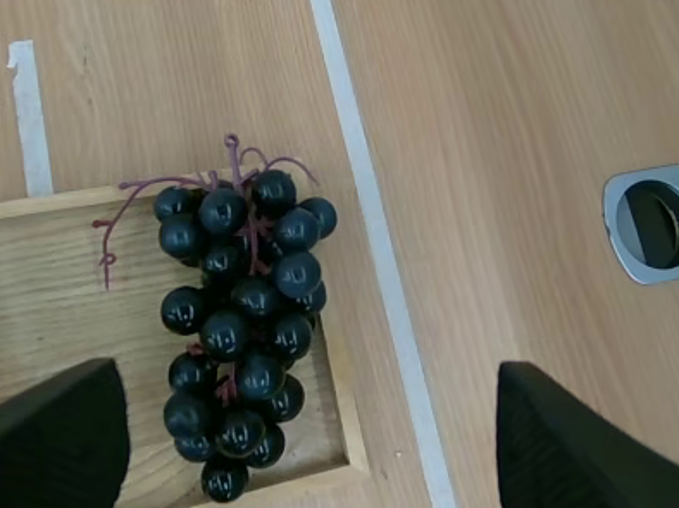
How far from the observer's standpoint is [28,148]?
0.346m

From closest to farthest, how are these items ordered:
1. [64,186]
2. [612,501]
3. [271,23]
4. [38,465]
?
[612,501]
[38,465]
[64,186]
[271,23]

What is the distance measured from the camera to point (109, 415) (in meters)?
0.116

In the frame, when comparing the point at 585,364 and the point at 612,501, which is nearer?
the point at 612,501

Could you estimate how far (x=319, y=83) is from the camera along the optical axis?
14.73 inches

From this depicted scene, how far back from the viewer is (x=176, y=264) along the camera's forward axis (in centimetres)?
33.9

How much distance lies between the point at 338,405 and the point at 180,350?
8.1 centimetres

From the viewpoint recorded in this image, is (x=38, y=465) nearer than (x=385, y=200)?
Yes

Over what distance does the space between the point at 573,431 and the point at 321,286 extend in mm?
228

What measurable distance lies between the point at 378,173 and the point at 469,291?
8.3 centimetres

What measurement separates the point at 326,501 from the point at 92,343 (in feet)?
0.447

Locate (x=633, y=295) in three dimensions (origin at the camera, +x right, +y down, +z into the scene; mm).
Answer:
(171, 24, 379)

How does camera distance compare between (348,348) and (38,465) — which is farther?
(348,348)

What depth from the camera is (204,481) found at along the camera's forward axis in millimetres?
299

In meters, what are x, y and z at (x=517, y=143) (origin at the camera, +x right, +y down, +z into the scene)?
(0.105, -0.065, 0.385)

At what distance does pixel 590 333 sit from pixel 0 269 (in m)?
0.306

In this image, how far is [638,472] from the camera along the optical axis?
0.073m

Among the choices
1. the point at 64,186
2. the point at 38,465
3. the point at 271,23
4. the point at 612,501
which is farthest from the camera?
the point at 271,23

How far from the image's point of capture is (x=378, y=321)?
0.356 m

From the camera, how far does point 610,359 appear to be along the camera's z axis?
14.58 inches

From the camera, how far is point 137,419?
12.77 inches

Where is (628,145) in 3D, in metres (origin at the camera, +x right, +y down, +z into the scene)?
(0.177, -0.067, 0.395)

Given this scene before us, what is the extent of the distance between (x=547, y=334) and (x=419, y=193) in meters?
0.106
